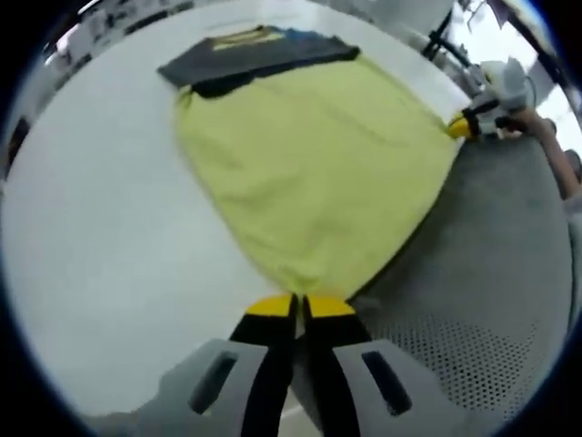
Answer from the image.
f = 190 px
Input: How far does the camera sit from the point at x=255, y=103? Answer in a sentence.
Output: The point at x=255, y=103 sits 17.2 cm from the camera.
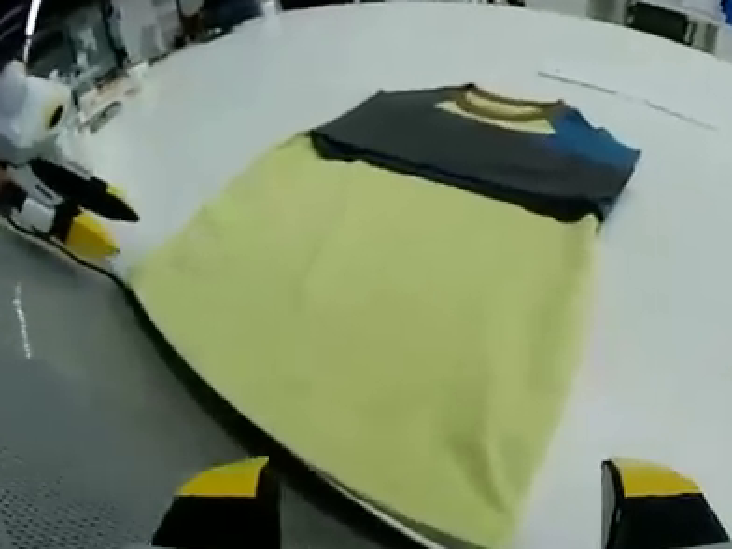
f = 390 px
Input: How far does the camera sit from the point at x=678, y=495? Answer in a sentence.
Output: The point at x=678, y=495 sits 6.2 cm from the camera.
